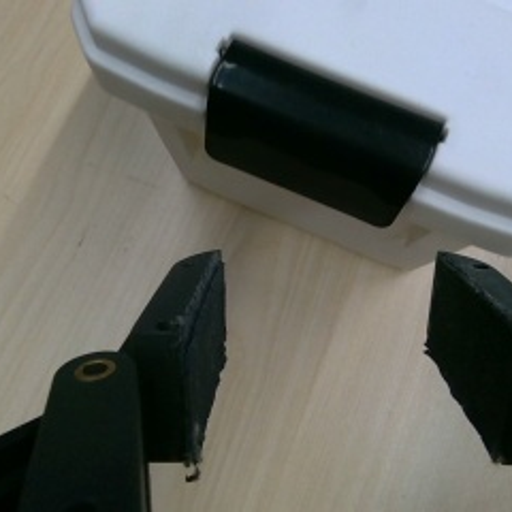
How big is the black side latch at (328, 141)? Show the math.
True size ≈ 6.6 cm
Opposite edges: (210, 94), (420, 178)
Apparent size = sqrt((420 - 210)^2 + (178 - 94)^2) = 226 px
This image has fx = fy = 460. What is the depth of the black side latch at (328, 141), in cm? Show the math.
Distance from the camera = focal length * true size / apparent size = 460 * 6.6 / 226 = 13.4 cm
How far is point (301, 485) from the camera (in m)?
0.248
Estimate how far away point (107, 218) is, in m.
0.275
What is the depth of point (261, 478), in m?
0.248
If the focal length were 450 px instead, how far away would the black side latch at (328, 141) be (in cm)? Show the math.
Distance from the camera = focal length * true size / apparent size = 450 * 6.6 / 226 = 13.1 cm
